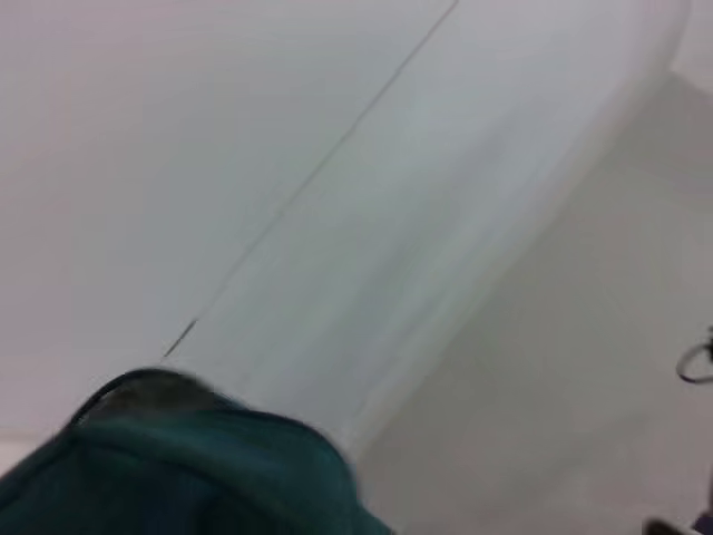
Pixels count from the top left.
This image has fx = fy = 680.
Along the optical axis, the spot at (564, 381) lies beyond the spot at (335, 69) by 1.08 m.
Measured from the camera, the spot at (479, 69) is 0.81 m away.
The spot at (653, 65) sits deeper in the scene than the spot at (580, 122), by 0.21 m.
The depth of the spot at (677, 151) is 1.73 m.
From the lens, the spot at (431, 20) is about 0.65 m away.
